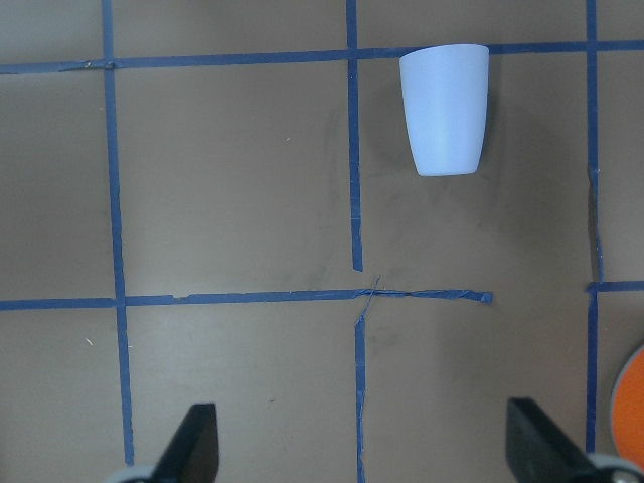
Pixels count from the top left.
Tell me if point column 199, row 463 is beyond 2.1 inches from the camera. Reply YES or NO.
YES

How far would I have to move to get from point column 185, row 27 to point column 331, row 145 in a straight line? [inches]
7.3 inches

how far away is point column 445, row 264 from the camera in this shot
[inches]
18.8 inches

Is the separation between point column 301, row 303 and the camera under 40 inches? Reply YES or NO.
YES

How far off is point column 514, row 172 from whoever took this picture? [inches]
18.5 inches

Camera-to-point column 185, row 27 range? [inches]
18.1 inches

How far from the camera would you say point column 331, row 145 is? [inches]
18.5 inches

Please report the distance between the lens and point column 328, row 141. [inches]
18.5 inches

